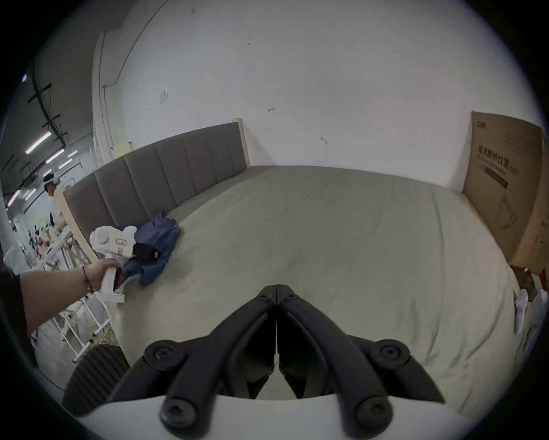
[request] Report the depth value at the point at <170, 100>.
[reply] About 1.189 m from the camera.
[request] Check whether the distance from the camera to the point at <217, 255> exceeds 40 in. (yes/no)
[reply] no
